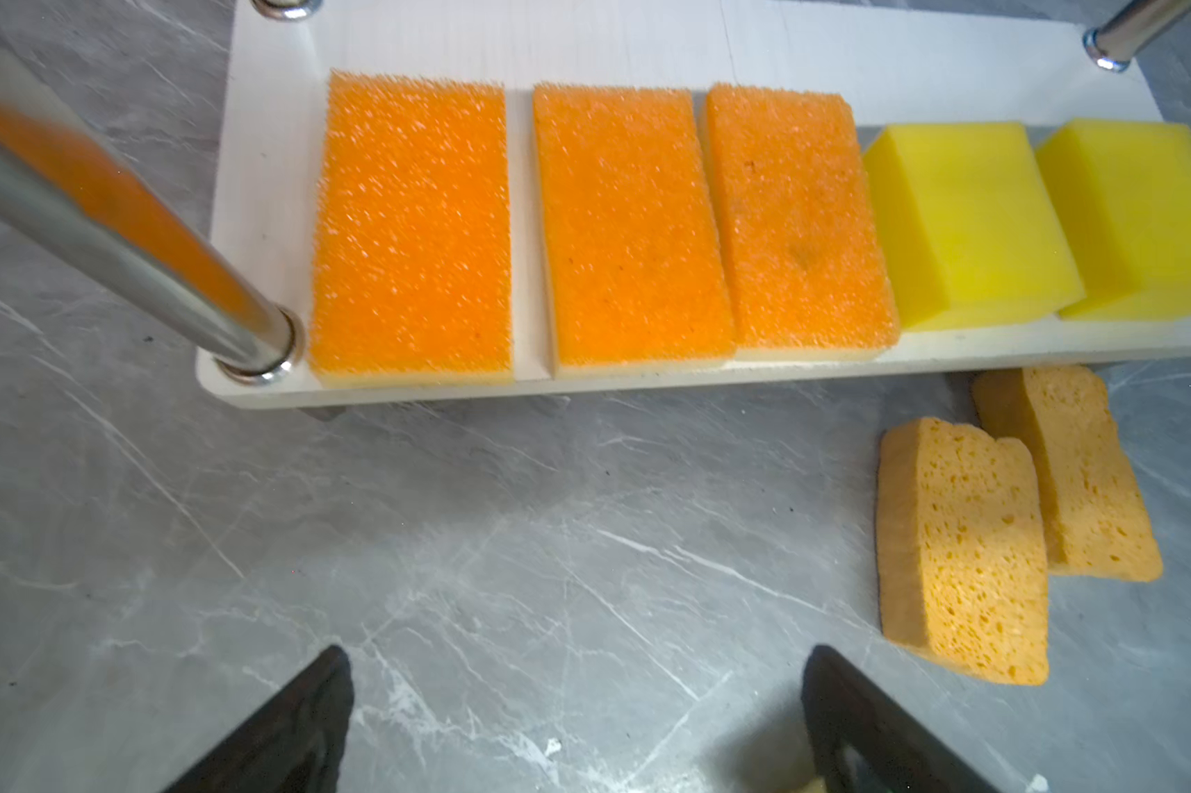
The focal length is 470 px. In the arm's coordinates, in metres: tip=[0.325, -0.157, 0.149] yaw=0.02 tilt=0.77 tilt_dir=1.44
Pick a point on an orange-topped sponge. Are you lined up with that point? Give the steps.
Orange-topped sponge: at (413, 258)
Where the gripper would land if lowered vertically: (534, 610)
Offset right in the image ~ -0.051 m
Offset up in the image ~ 0.119 m
Image right, in the arm's axes = (cos(yaw), sin(yaw)) = (cos(0.02), sin(0.02)) = (1.000, 0.020)
Image up, in the arm's axes = (-sin(yaw), cos(yaw)) = (-0.020, 1.000)
Move = offset right * image right + offset up * image up = -0.051 * (1.000, 0.020) + 0.119 * (-0.020, 1.000) = (-0.053, 0.118) m
New position = tip + move = (0.325, -0.157) + (-0.053, 0.118) = (0.272, -0.039) m
Length of the move = sqrt((-0.053)**2 + 0.118**2) = 0.129 m
Lined up (within 0.02 m)? 0.129 >= 0.02, so no
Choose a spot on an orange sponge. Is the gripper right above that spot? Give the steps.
Orange sponge: at (807, 276)
Where the gripper would land if lowered vertically: (534, 610)
Offset right in the image ~ 0.102 m
Offset up in the image ~ 0.124 m
Image right, in the arm's axes = (cos(yaw), sin(yaw)) = (cos(0.02), sin(0.02)) = (1.000, 0.020)
Image up, in the arm's axes = (-sin(yaw), cos(yaw)) = (-0.020, 1.000)
Move = offset right * image right + offset up * image up = 0.102 * (1.000, 0.020) + 0.124 * (-0.020, 1.000) = (0.100, 0.126) m
New position = tip + move = (0.325, -0.157) + (0.100, 0.126) = (0.425, -0.031) m
Length of the move = sqrt(0.100**2 + 0.126**2) = 0.161 m
Lined up (within 0.02 m)? 0.161 >= 0.02, so no
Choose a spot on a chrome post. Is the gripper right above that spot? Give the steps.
Chrome post: at (172, 270)
Where the gripper would land if lowered vertically: (534, 610)
Offset right in the image ~ -0.101 m
Offset up in the image ~ 0.089 m
Image right, in the arm's axes = (cos(yaw), sin(yaw)) = (cos(0.02), sin(0.02)) = (1.000, 0.020)
Image up, in the arm's axes = (-sin(yaw), cos(yaw)) = (-0.020, 1.000)
Move = offset right * image right + offset up * image up = -0.101 * (1.000, 0.020) + 0.089 * (-0.020, 1.000) = (-0.103, 0.087) m
New position = tip + move = (0.325, -0.157) + (-0.103, 0.087) = (0.222, -0.070) m
Length of the move = sqrt((-0.103)**2 + 0.087**2) = 0.135 m
Lined up (within 0.02 m)? 0.135 >= 0.02, so no
